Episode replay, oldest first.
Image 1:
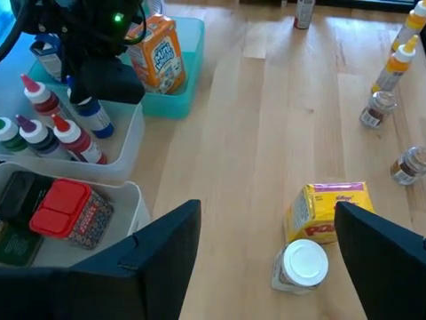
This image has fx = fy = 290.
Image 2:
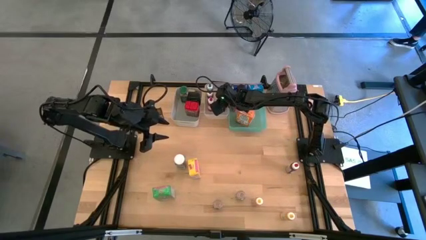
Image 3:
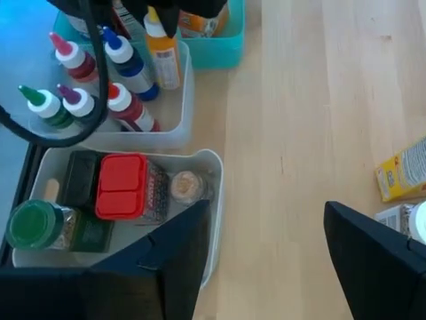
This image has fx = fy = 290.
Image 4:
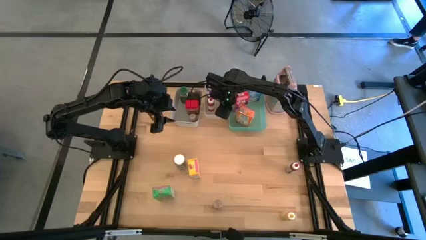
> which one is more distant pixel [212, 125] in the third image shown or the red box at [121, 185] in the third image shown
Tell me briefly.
Pixel [212, 125] in the third image shown is more distant.
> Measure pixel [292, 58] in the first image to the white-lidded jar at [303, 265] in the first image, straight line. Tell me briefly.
They're about 0.43 meters apart.
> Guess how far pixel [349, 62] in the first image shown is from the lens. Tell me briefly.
Pixel [349, 62] in the first image shown sits about 0.55 meters away.
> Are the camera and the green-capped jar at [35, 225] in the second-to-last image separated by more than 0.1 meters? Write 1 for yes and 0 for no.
1
